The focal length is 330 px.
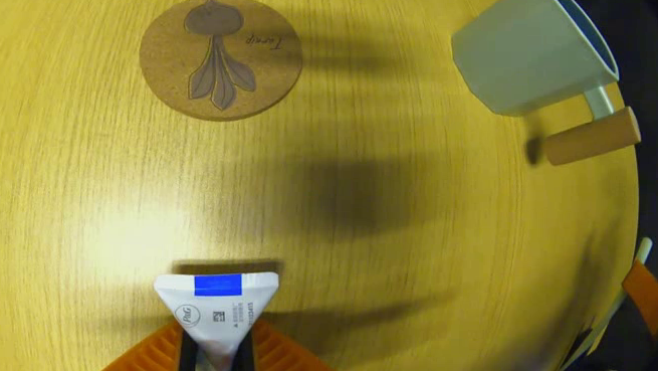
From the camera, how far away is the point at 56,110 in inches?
4.59

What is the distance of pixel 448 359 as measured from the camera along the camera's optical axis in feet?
0.59

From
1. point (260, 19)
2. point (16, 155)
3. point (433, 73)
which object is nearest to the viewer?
point (16, 155)

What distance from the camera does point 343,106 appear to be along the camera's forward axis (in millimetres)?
170

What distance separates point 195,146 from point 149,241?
57mm

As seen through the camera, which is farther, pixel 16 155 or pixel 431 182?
pixel 431 182

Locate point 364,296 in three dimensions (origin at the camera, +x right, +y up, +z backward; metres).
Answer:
(0.022, -0.064, -0.161)

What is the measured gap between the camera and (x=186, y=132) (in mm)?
141

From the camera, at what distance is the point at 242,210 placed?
0.14 metres

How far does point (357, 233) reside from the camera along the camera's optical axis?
163 mm

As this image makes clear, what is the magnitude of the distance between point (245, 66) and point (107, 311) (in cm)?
15.9

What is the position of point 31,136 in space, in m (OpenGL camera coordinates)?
(-0.147, 0.032, -0.110)

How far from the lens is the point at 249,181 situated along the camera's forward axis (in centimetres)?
14.8

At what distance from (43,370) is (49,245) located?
89 mm

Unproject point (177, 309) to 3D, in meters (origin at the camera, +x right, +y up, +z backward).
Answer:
(-0.053, -0.053, -0.101)

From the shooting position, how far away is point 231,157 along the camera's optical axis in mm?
147

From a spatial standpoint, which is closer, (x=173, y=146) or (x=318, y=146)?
(x=173, y=146)

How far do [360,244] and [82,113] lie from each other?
0.16m

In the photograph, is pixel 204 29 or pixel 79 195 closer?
pixel 79 195

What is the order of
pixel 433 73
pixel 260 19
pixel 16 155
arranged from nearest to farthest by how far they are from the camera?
pixel 16 155, pixel 260 19, pixel 433 73

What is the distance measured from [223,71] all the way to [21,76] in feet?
0.39

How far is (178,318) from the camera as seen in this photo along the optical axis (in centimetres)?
10.2

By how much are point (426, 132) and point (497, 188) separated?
0.07m
